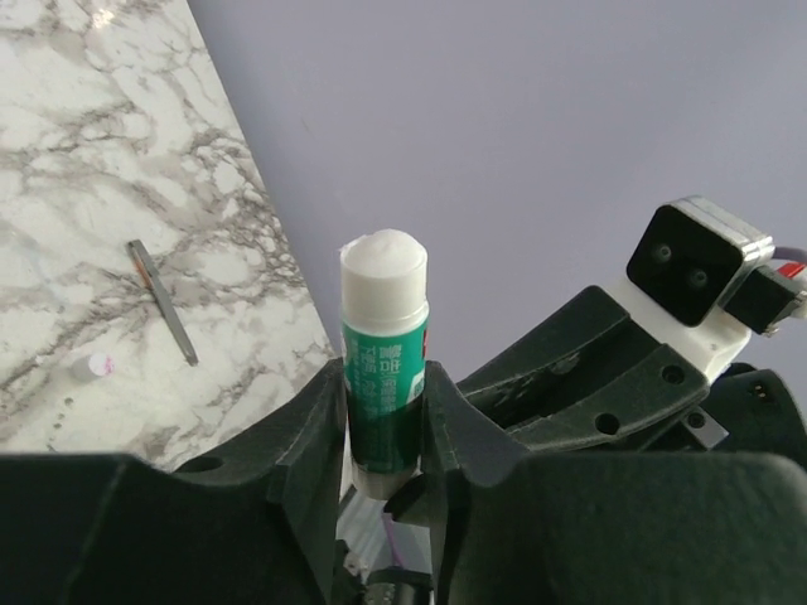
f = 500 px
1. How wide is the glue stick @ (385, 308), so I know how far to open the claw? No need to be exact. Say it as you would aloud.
Two centimetres.
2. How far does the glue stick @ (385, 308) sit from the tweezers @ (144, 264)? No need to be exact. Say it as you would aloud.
Forty-three centimetres.
